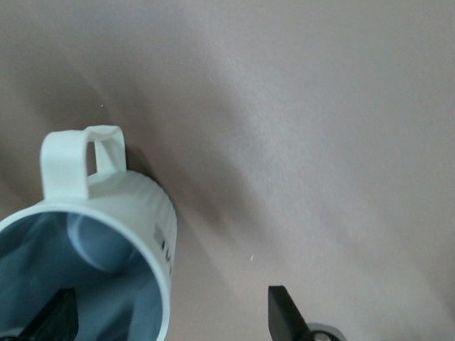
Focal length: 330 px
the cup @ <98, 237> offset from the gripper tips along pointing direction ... 4.1cm
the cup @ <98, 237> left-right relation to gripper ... left
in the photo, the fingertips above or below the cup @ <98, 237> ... below
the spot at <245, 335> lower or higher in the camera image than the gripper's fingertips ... lower
